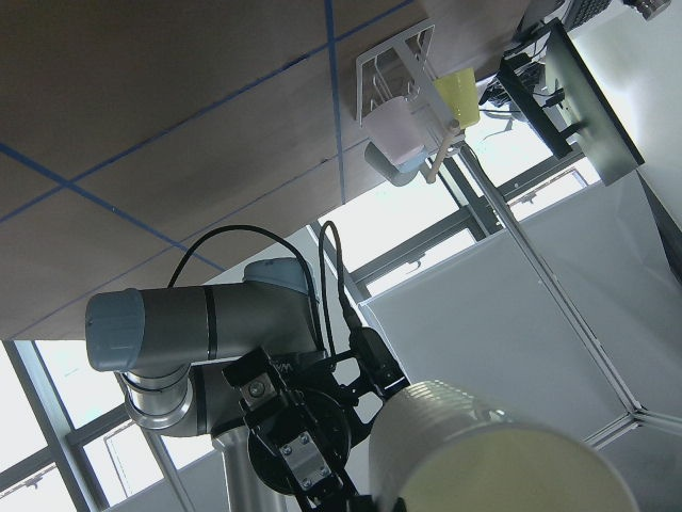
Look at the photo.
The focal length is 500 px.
Need depth of pixel column 654, row 166 from the camera.
[A] 104.3 in [B] 51.2 in [C] 432.4 in [D] 212.4 in

A

hey which is further back, pixel column 386, row 46 or pixel column 165, row 104
[A] pixel column 165, row 104 [B] pixel column 386, row 46

B

whats closer to the camera pixel column 434, row 149 or pixel column 171, row 248
[A] pixel column 171, row 248 [B] pixel column 434, row 149

B

Camera distance of pixel column 228, row 81?
[A] 24.7 in [B] 2.8 in [C] 11.9 in [D] 5.7 in

A

